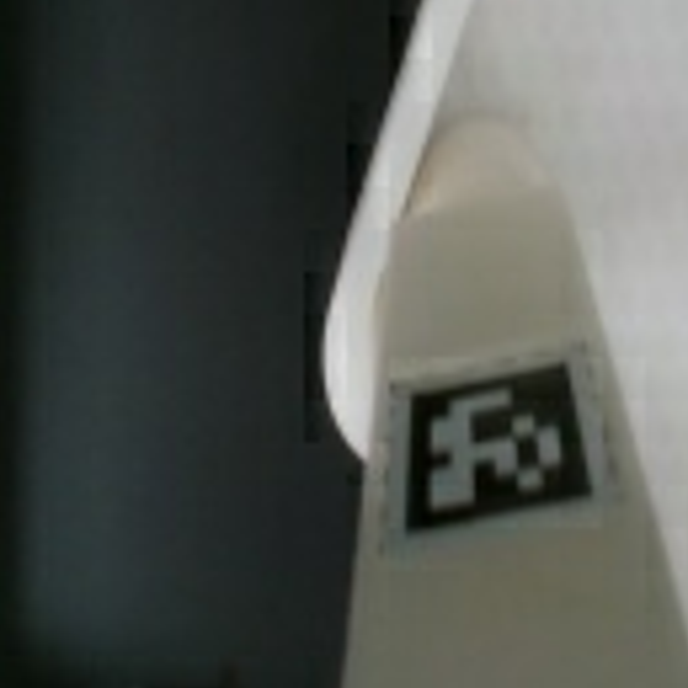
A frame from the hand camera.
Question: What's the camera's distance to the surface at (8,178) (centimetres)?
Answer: 19.1

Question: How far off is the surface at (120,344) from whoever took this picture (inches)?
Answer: 7.7

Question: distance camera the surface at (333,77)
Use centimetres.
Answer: 17.7

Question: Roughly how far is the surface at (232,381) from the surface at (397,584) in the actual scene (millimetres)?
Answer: 112

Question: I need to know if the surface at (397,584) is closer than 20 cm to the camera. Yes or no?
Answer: yes

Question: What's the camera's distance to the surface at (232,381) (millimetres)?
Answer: 194

